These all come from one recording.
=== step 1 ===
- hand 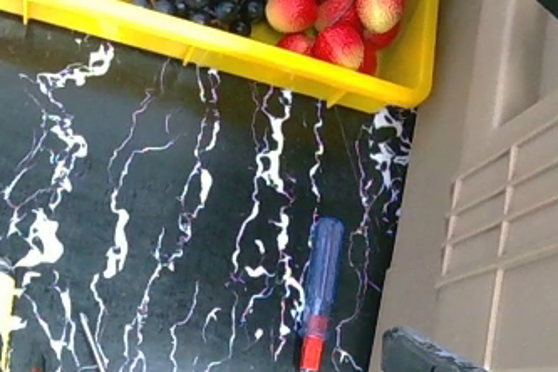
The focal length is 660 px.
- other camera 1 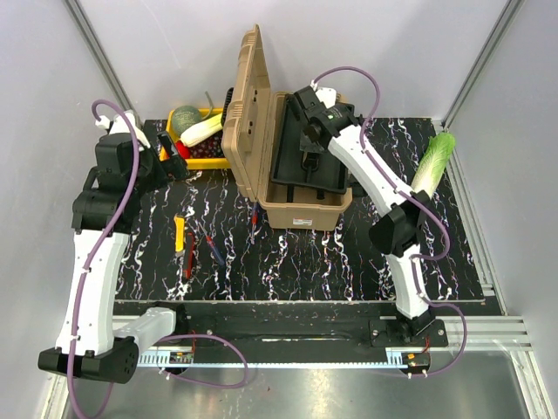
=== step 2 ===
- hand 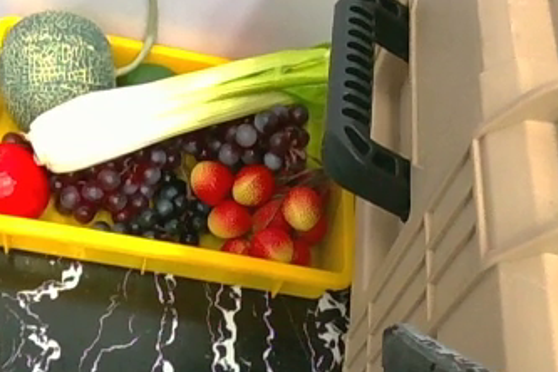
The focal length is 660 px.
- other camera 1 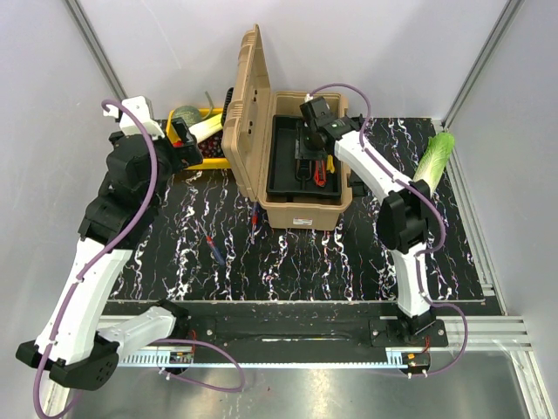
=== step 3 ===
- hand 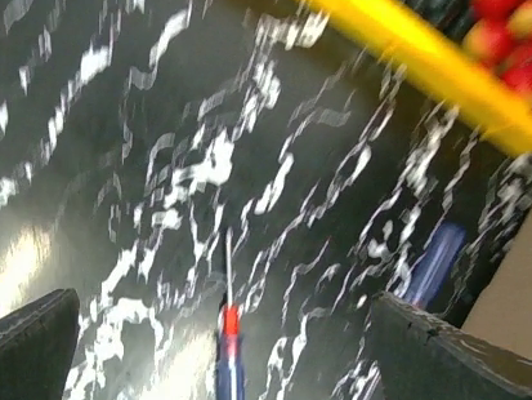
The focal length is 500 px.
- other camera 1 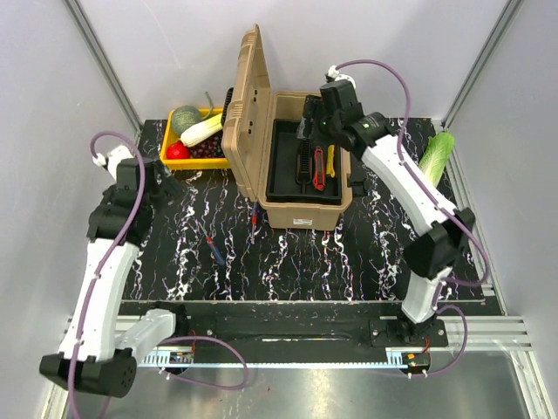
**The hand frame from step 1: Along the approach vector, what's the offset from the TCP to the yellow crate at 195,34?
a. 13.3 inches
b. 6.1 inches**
a.

